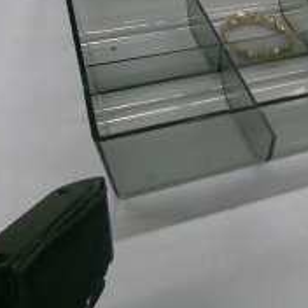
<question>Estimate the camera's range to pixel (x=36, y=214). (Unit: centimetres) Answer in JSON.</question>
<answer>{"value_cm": 7.9}</answer>
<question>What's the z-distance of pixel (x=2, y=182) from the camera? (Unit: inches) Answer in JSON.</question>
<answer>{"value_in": 6.7}</answer>
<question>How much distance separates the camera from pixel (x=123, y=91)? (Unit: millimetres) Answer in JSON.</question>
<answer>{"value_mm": 187}</answer>
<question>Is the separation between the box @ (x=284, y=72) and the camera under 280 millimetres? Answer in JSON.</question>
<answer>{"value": true}</answer>
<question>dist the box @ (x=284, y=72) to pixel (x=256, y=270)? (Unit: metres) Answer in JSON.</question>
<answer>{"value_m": 0.108}</answer>
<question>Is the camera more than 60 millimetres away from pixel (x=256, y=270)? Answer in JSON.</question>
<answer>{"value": true}</answer>
